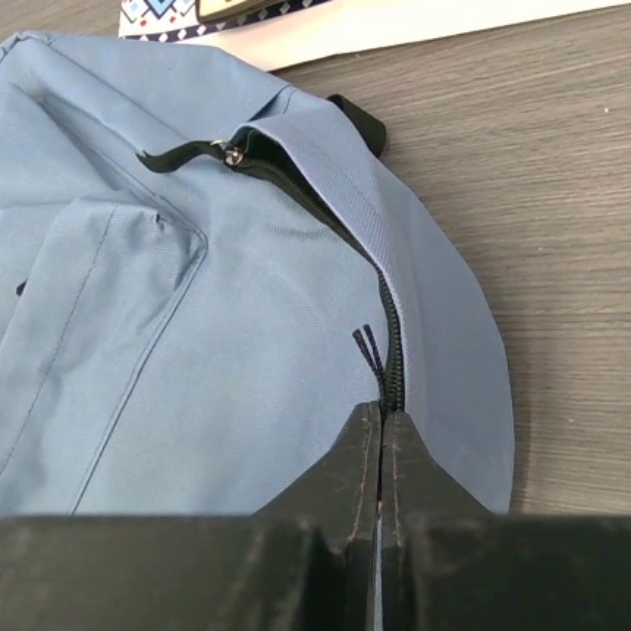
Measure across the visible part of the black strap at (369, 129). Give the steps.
Actual span ~ 3.3 cm
Edge pixels: (343, 97), (384, 147)
Span in pixels = sqrt((384 - 343)**2 + (147 - 97)**2) = 65 px
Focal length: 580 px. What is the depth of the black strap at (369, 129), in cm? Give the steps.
Depth = focal length * actual span / span in pixels = 580 * 3.3 / 65 = 29.4 cm
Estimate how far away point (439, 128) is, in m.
0.305
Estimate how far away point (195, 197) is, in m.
0.272
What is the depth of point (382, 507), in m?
0.085
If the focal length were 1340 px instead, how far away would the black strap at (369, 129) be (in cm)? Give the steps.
Depth = focal length * actual span / span in pixels = 1340 * 3.3 / 65 = 68.0 cm
